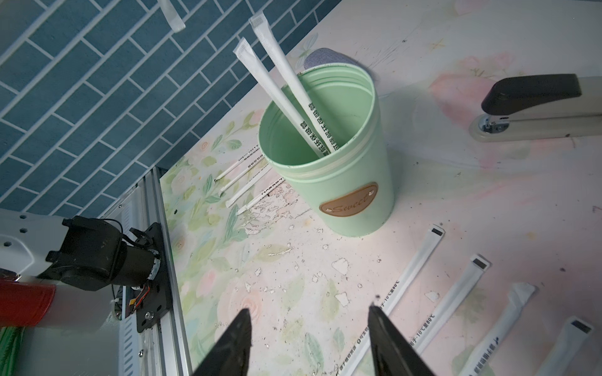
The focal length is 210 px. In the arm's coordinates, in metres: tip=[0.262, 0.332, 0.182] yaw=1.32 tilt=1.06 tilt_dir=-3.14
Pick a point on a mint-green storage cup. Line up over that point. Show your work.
Mint-green storage cup: pixel (332, 182)
Going straight down, the gripper lands at: (369, 326)
Offset right in the image ~ 0.006 m (measured in the arm's xy plane; from this camera angle, the point appears left of the landing spot)
Offset up in the image ~ 0.093 m
Image right, in the arm's axes = (cos(yaw), sin(yaw)) = (cos(1.32), sin(1.32)) = (0.248, 0.969)
Image up, in the arm's axes = (-sin(yaw), cos(yaw)) = (-0.969, 0.248)
Move = offset right * image right + offset up * image up = 0.006 * (0.248, 0.969) + 0.093 * (-0.969, 0.248) = (-0.089, 0.029) m
New position = tip + move = (0.262, 0.332) + (-0.089, 0.029) = (0.173, 0.361) m
Distance to move = sqrt((-0.089)**2 + 0.029**2) = 0.094 m
Lined up before moving (within 0.02 m)? 0.094 >= 0.02, so no
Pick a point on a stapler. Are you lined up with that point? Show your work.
Stapler: pixel (534, 107)
Going straight down, the gripper lands at: (369, 326)
Offset right in the image ~ 0.195 m
Offset up in the image ~ 0.175 m
Image right, in the arm's axes = (cos(yaw), sin(yaw)) = (cos(1.32), sin(1.32)) = (0.248, 0.969)
Image up, in the arm's axes = (-sin(yaw), cos(yaw)) = (-0.969, 0.248)
Move = offset right * image right + offset up * image up = 0.195 * (0.248, 0.969) + 0.175 * (-0.969, 0.248) = (-0.121, 0.232) m
New position = tip + move = (0.262, 0.332) + (-0.121, 0.232) = (0.141, 0.564) m
Distance to move = sqrt((-0.121)**2 + 0.232**2) = 0.262 m
Lined up (within 0.02 m)? 0.262 >= 0.02, so no
